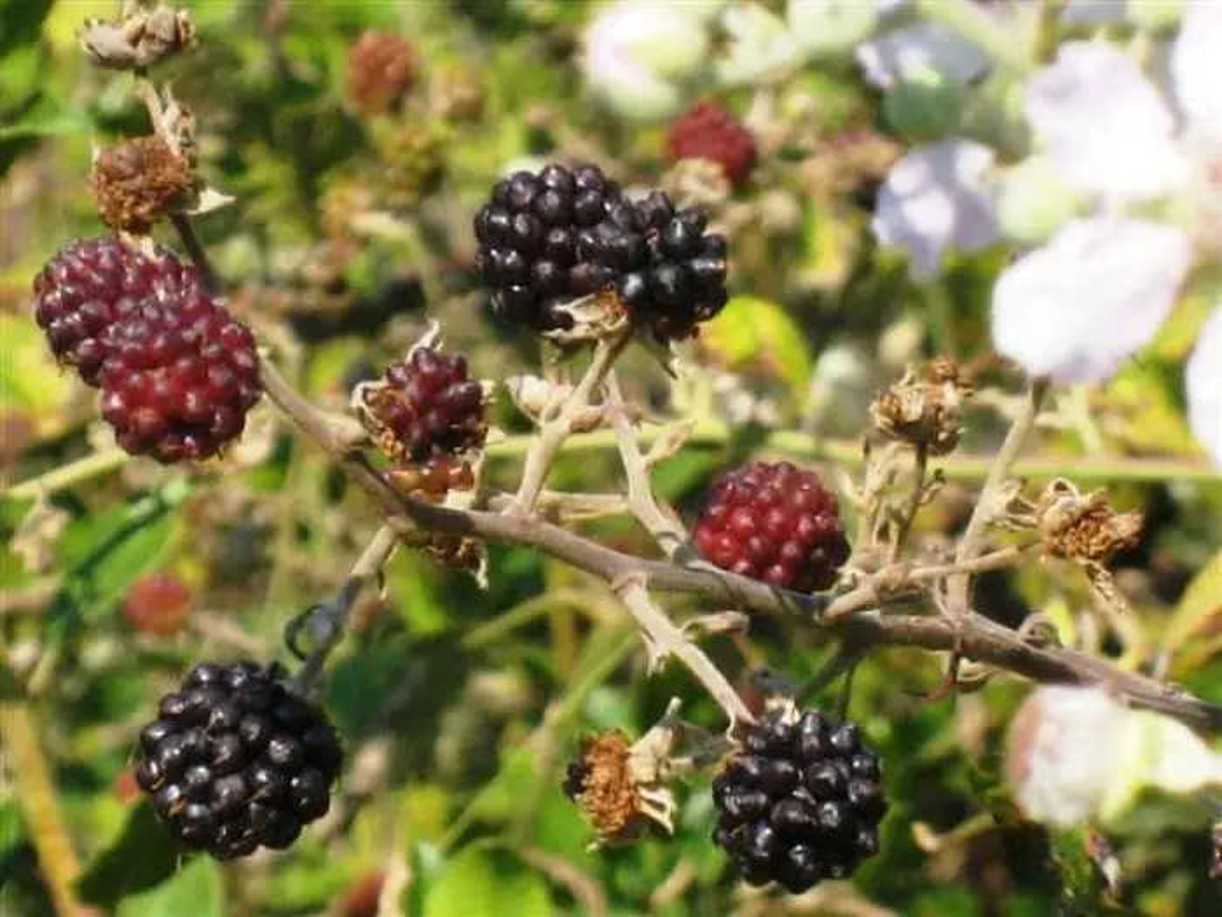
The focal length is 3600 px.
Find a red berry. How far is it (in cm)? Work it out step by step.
Position in the image: (98, 296)
Endpoints: (46, 334), (166, 250)
Size in pixels = sqrt((166 - 46)**2 + (334 - 250)**2) = 146 px
Real size ~ 1.3 cm
Depth = focal length * real size / size in pixels = 3600 * 1.3 / 146 = 32.1 cm
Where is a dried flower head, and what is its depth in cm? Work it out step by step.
Position in the image: (624, 783)
Endpoints: (599, 841), (667, 715)
Size in pixels = sqrt((667 - 599)**2 + (841 - 715)**2) = 143 px
Real size ~ 1.3 cm
Depth = focal length * real size / size in pixels = 3600 * 1.3 / 143 = 32.7 cm
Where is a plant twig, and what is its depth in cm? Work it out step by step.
Position in the image: (641, 479)
Endpoints: (608, 374), (671, 556)
Size in pixels = sqrt((671 - 608)**2 + (556 - 374)**2) = 193 px
Real size ~ 1.7 cm
Depth = focal length * real size / size in pixels = 3600 * 1.7 / 193 = 31.7 cm
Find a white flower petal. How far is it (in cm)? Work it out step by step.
Position in the image: (1088, 297)
Endpoints: (997, 351), (1186, 238)
Size in pixels = sqrt((1186 - 997)**2 + (351 - 238)**2) = 220 px
Real size ~ 1.8 cm
Depth = focal length * real size / size in pixels = 3600 * 1.8 / 220 = 29.5 cm
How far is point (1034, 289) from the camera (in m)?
0.295
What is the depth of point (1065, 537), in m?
0.314
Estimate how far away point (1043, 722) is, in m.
0.291
